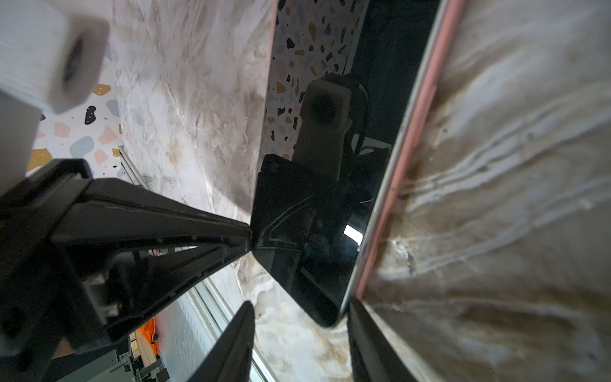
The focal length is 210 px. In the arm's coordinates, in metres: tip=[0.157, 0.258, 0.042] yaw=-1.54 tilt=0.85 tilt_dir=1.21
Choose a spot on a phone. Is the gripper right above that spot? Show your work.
Phone: pixel (325, 195)
Where the gripper would land: (322, 295)
Gap right in the picture ~ 0.000 m
Gap up in the picture ~ 0.047 m
Picture right, in the arm's axes = (cos(yaw), sin(yaw)) = (cos(-1.54), sin(-1.54)) = (0.031, -1.000)
Picture up, in the arm's axes = (-sin(yaw), cos(yaw)) = (1.000, 0.031)
Move = gap right * picture right + gap up * picture up = 0.000 * (0.031, -1.000) + 0.047 * (1.000, 0.031) = (0.047, 0.001) m
Target = tip + move = (0.157, 0.258) + (0.047, 0.001) = (0.204, 0.259) m
Distance to move = sqrt(0.047**2 + 0.001**2) = 0.047 m
Lined up (within 0.02 m)? 0.047 >= 0.02, so no
